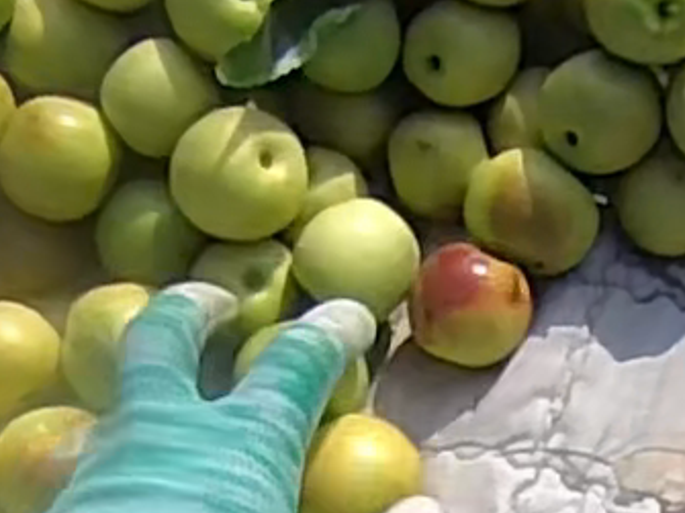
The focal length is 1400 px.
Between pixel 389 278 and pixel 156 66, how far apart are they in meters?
0.092

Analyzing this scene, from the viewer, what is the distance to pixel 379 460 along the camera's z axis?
1.234ft

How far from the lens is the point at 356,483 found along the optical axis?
0.371m

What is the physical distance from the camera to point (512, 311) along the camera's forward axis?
399 millimetres

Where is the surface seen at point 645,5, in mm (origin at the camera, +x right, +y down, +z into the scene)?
(82, -68, 377)

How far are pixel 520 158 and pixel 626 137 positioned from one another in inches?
1.24

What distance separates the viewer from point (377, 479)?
373 millimetres

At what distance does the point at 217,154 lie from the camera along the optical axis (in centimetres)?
39.5

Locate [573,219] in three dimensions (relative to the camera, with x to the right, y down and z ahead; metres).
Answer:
(0.068, -0.011, 0.406)

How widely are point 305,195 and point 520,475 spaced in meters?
0.103

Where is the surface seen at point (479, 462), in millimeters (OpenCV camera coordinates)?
(39, 58, 392)

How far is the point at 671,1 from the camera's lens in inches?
14.82

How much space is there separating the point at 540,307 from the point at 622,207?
0.039 meters

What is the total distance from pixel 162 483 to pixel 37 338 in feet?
0.374

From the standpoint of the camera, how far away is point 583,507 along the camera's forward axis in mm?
388

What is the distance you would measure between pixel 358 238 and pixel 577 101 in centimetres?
7.5

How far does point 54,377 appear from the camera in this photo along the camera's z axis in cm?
42.6

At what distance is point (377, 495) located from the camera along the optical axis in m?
0.371
